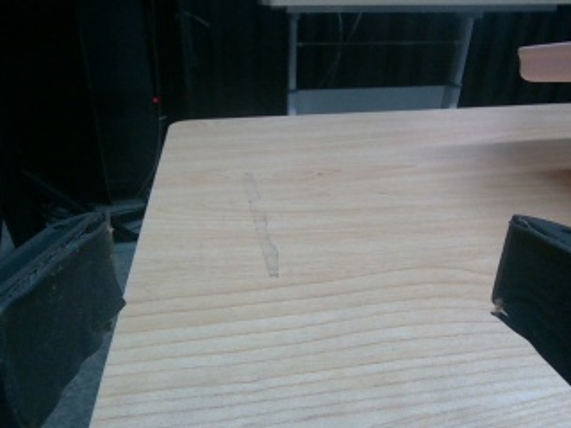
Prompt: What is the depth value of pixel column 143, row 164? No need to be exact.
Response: Close to 1.3 m.

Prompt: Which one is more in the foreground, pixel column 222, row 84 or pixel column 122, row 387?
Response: Looks like pixel column 122, row 387.

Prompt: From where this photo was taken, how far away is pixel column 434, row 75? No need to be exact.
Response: Close to 1.4 m.

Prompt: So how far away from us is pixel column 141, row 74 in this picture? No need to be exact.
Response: Close to 1.2 m.

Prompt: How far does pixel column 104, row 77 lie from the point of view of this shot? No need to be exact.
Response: Somewhere near 1.2 m.

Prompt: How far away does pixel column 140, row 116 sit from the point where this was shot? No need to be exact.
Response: 1.3 m from the camera.

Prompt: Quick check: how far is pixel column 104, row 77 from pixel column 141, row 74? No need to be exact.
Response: Roughly 0.1 m.

